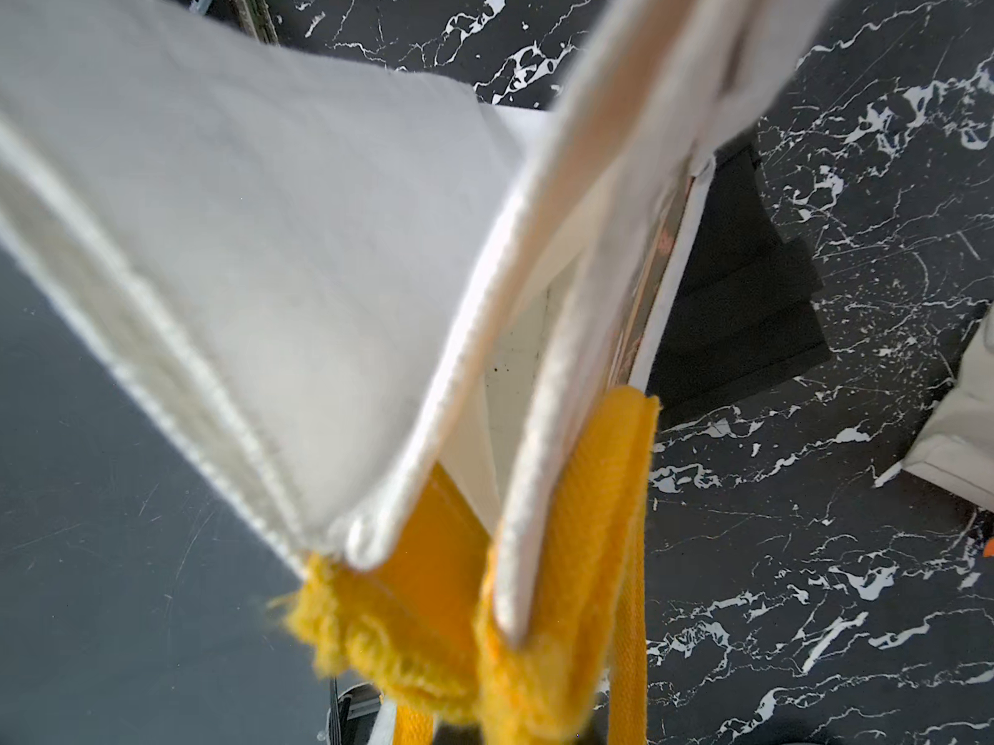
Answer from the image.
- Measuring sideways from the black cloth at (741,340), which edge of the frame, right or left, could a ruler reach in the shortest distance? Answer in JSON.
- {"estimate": "right"}
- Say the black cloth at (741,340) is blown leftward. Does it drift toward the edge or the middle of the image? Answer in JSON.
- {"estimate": "the middle"}
